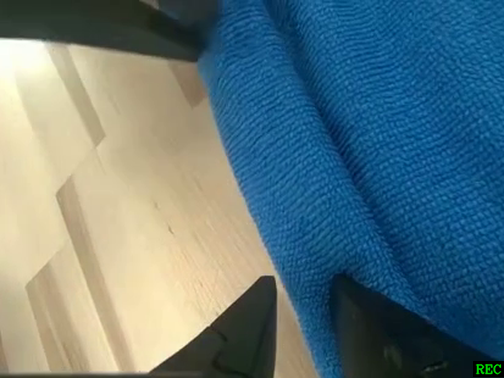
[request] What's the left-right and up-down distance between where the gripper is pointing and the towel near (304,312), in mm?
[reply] right by 1; down by 7
